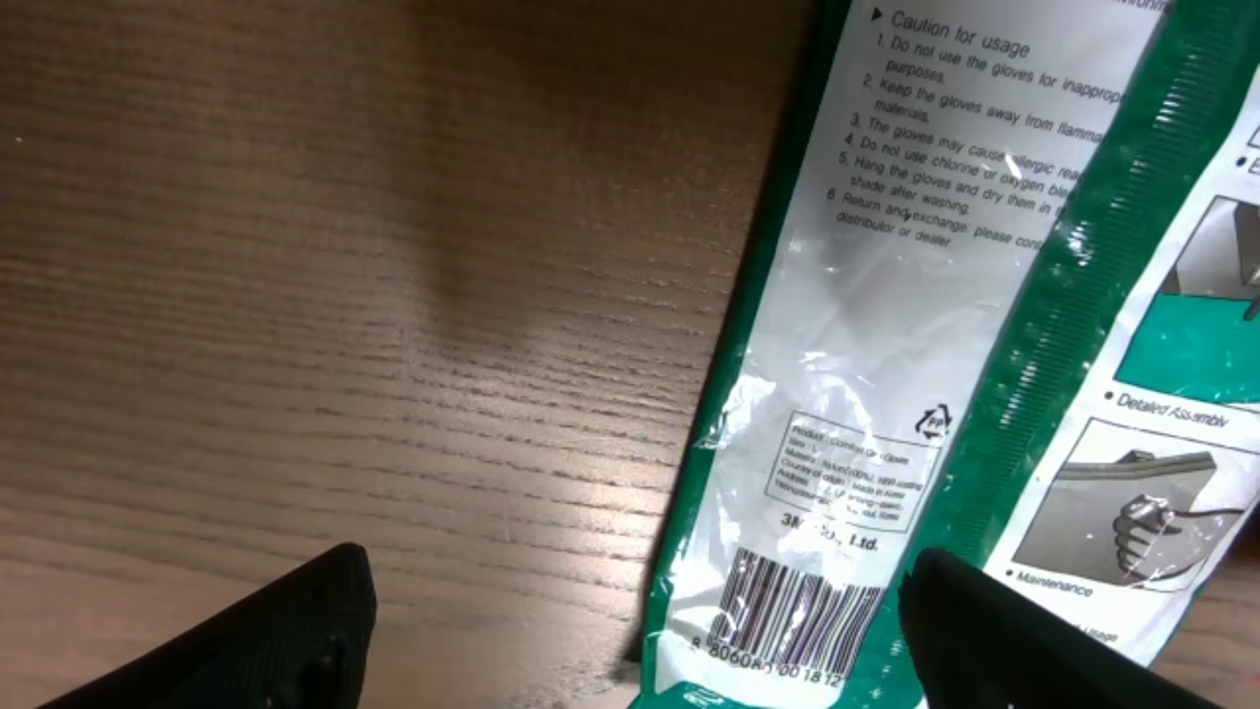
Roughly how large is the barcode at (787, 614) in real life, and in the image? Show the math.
Physical size ≈ 3.5 cm
Endpoints: (724, 596), (864, 637)
Size in pixels = √((864 - 724)² + (637 - 596)²) = 146 px
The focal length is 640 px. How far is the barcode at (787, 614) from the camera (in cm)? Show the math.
Distance from the camera = focal length · physical size / size in pixels = 640 · 3.5 / 146 = 15.3 cm
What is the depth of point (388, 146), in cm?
12.8
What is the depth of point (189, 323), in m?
0.139
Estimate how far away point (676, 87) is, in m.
0.126
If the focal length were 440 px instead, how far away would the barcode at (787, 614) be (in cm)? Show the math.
Distance from the camera = focal length · physical size / size in pixels = 440 · 3.5 / 146 = 10.5 cm
